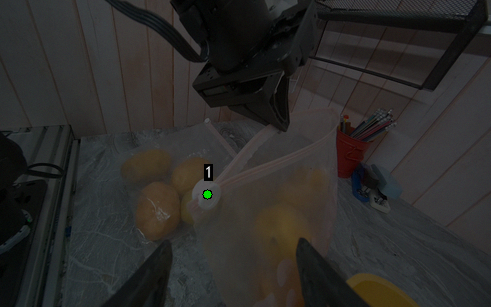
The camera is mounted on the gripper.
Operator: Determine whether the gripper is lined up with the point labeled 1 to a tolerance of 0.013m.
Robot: no
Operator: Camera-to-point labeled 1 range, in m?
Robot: 0.102m
